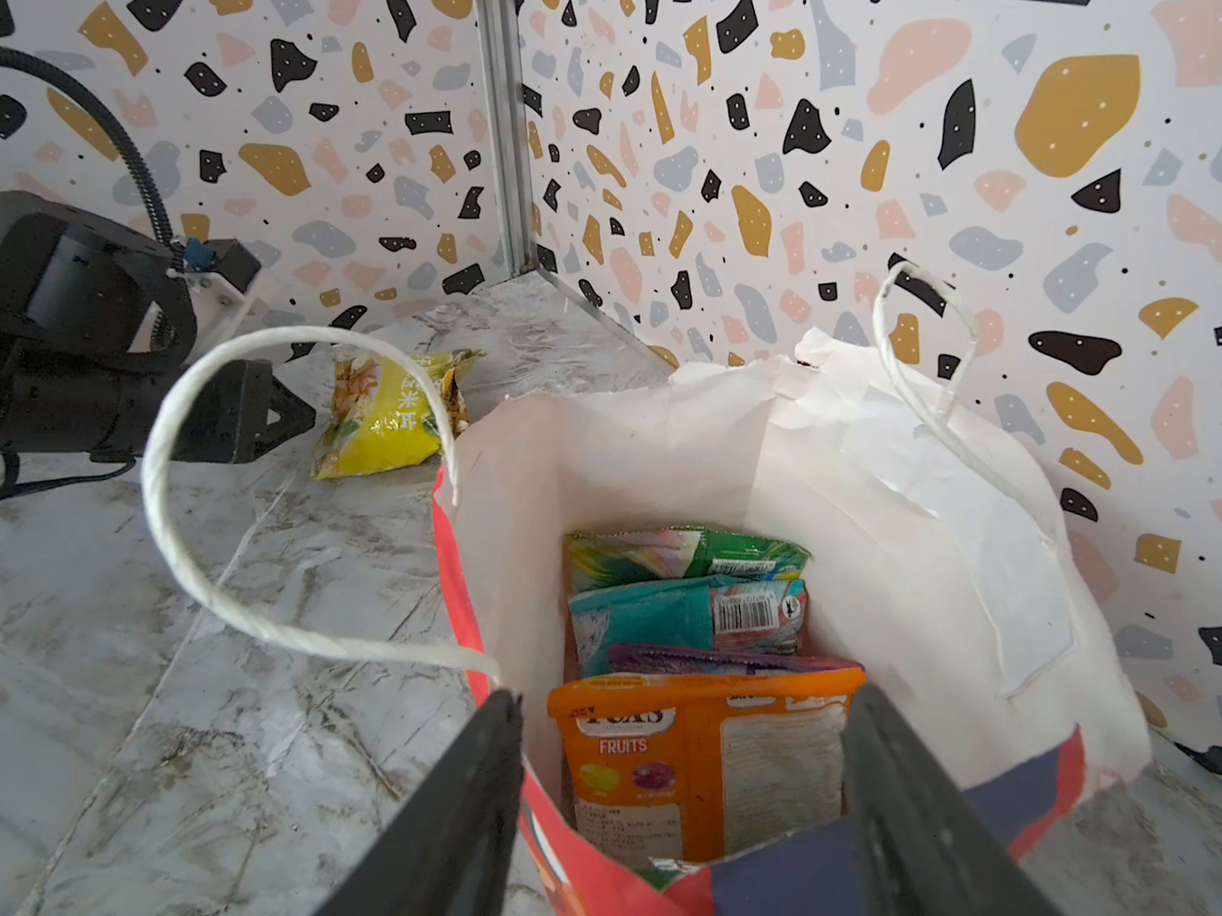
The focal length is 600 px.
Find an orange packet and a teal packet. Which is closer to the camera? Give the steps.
Orange packet: pixel (701, 761), depth: about 25.6 cm
Teal packet: pixel (713, 612), depth: about 32.7 cm
Depths: 25.6 < 32.7
Closer to the camera: orange packet
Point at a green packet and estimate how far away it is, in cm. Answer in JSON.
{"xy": [612, 560], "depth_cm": 32.7}
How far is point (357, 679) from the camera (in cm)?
39.7
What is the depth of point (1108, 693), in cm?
16.0
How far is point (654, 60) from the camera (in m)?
0.55
